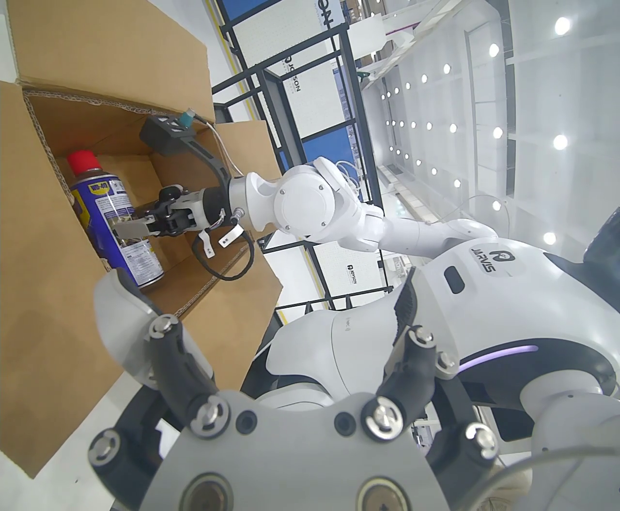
Operator: I need to know which of the spot at pixel (458,140) and the can near (112,218) is farther from the camera.
(A) the spot at pixel (458,140)
(B) the can near (112,218)
Robot: (A)
Operator: If I'm looking through this camera, how far away is the spot at pixel (129,347)?
(A) 8.1 cm
(B) 12.1 cm
(C) 18.0 cm
(D) 26.8 cm
Robot: (A)
Operator: Camera-to-spot at pixel (508,344) range?
(A) 61.3 cm
(B) 29.3 cm
Robot: (B)
Operator: Quick one: depth of the spot at pixel (524,250)?
(A) 17.8 cm
(B) 35.7 cm
Robot: (B)
Operator: What's the straight distance from the spot at pixel (324,148) over to the can near (112,218)?
(A) 145.3 cm
(B) 302.8 cm
(C) 33.5 cm
(D) 69.8 cm
Robot: (B)
Operator: what is distance of the spot at pixel (156,195) to the camera
(A) 133.9 cm
(B) 25.5 cm
(C) 77.0 cm
(D) 44.3 cm
Robot: (D)
Operator: Along the viewing direction, how far away is the spot at pixel (324,148)?
(A) 119.2 cm
(B) 76.0 cm
(C) 187.1 cm
(D) 293.6 cm
Robot: (D)
Operator: please estimate depth for the spot at pixel (446,374)
(A) 4.4 cm
(B) 7.5 cm
Robot: (B)
